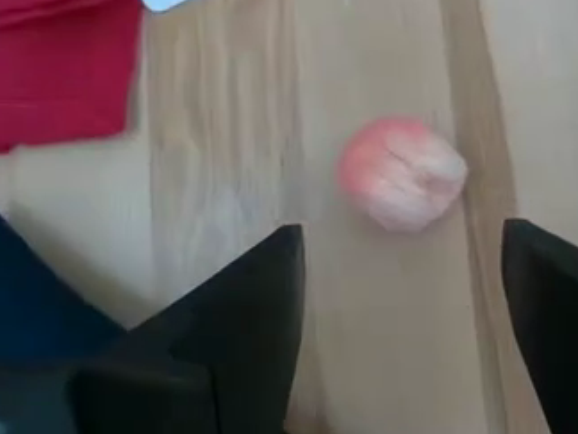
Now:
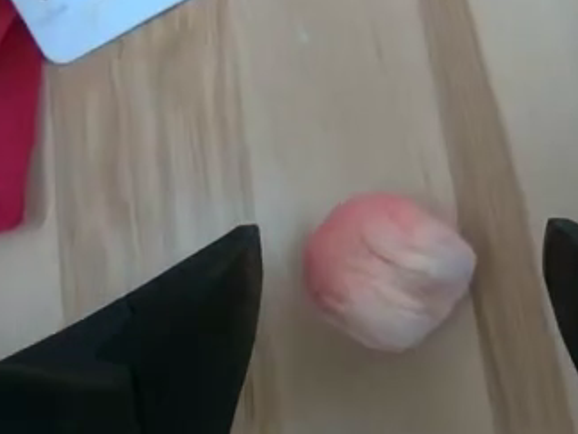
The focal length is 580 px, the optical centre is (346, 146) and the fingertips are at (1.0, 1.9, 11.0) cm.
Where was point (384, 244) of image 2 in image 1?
[400, 152]
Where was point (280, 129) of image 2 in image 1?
[325, 69]
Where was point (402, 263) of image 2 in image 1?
[413, 165]
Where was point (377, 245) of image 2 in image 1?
[395, 153]
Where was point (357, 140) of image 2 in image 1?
[383, 82]
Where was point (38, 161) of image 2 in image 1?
[135, 85]
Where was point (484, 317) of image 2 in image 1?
[471, 213]
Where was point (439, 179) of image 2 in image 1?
[444, 115]
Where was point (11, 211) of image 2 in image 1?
[115, 122]
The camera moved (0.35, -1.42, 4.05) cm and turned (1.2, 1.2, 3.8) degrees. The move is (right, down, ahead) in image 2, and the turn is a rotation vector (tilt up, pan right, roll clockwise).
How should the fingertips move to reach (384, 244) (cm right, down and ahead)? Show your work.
Same point in image 1: (400, 152)
Lens distortion: small
Corrected for the turn = (400, 152) rotated by (-1.2, -1.2, -3.8) degrees = (388, 161)
Shift in y = 161 − 244 = -83 px
Pixels from centre = 161 − 146 = 15 px
Depth = (focal length × move down − pixels from centre × move ahead) / shift = (580 × (-1.42) − 15 × 4.05) / (-83) = (-823.6 − 60.75) / (-83) = -884.35 / (-83) = 10.7 cm
Right of the camera = (x − centre x) × depth / focal length = (384 − 346) × 10.7 / 580 = 0.7 cm
Down from the camera = (y − centre y) × depth / focal length = (244 − 146) × 10.7 / 580 = 1.8 cm
Offset = (right, down, depth) − fingertips = (0.7, 1.8, 10.7) − (1.0, 1.9, 11.0) = (-0.3, -0.1, -0.3) cm
If I closed now, would that point be between the fingertips? yes
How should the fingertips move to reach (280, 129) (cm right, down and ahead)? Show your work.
Same point in image 1: (325, 69)
Lens distortion: small
Corrected for the turn = (325, 69) rotated by (-1.2, -1.2, -3.8) degrees = (308, 83)
Shift in y = 83 − 129 = -46 px
Pixels from centre = 83 − 146 = -63 px
Depth = (focal length × move down − pixels from centre × move ahead) / shift = (580 × (-1.42) − (-63) × 4.05) / (-46) = (-823.6 − (-255.15)) / (-46) = -568.45 / (-46) = 12.4 cm
Right of the camera = (x − centre x) × depth / focal length = (280 − 346) × 12.4 / 580 = -1.4 cm
Down from the camera = (y − centre y) × depth / focal length = (129 − 146) × 12.4 / 580 = -0.4 cm
Offset = (right, down, depth) − fingertips = (-1.4, -0.4, 12.4) − (1.0, 1.9, 11.0) = (-2.4, -2.3, 1.4) cm
If I closed now, would that point be between the fingertips? no
